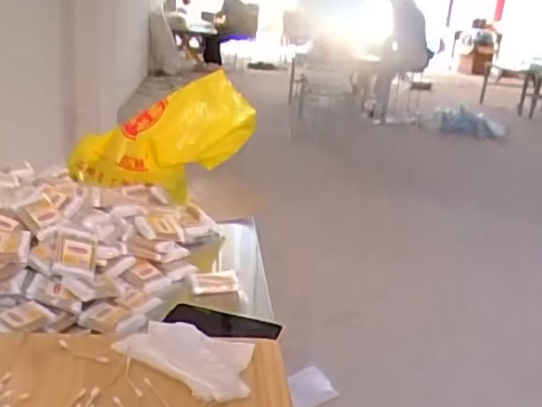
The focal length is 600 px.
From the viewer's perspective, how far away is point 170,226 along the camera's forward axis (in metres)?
1.036

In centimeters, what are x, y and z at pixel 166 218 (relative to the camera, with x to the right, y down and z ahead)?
(-18.1, 2.6, 102.7)

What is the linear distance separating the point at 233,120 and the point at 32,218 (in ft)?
1.796

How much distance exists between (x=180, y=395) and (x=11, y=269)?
360 millimetres

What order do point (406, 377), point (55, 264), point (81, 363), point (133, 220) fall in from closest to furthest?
1. point (81, 363)
2. point (55, 264)
3. point (133, 220)
4. point (406, 377)

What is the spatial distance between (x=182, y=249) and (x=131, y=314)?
21.8 cm

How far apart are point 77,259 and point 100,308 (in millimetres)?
79

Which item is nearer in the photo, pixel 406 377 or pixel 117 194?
pixel 117 194

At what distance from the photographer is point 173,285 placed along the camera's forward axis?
3.144 ft

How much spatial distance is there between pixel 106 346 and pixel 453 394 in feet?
4.058

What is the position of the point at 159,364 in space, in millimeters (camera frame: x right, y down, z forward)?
(-121, 175, 651)

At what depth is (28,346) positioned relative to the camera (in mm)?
674

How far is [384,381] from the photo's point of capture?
1579mm

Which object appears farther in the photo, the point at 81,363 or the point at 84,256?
the point at 84,256

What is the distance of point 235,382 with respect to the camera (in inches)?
24.68

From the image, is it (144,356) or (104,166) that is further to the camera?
(104,166)

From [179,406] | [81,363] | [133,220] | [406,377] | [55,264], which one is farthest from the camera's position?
[406,377]

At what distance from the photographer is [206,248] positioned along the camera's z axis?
3.808 ft

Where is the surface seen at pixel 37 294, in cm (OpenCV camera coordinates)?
(-32.1, 12.5, 81.4)

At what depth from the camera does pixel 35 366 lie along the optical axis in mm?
670

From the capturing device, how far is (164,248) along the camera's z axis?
99.9 centimetres

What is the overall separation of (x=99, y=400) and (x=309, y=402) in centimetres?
100.9

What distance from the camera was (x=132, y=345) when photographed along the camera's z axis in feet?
2.207
